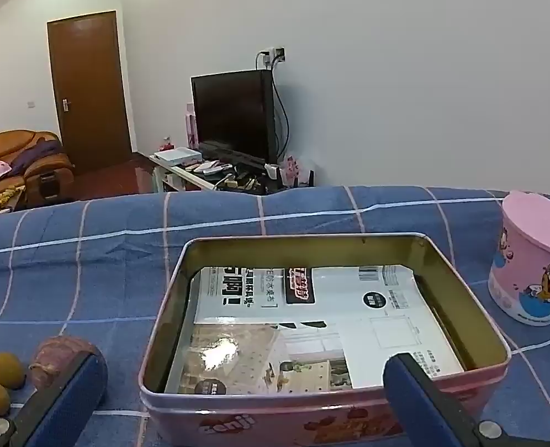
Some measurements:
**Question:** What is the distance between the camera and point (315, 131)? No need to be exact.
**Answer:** The depth is 5 feet.

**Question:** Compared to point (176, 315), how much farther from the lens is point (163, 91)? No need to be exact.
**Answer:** Around 9 feet deeper.

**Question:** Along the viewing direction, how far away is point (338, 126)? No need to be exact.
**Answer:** 4 feet or so.

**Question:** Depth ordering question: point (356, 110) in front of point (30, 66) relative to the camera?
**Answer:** yes

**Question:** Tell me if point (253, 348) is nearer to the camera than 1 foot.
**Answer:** yes

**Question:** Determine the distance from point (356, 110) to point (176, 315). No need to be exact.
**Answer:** 4 feet

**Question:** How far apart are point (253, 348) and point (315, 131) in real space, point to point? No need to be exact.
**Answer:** ~4 feet

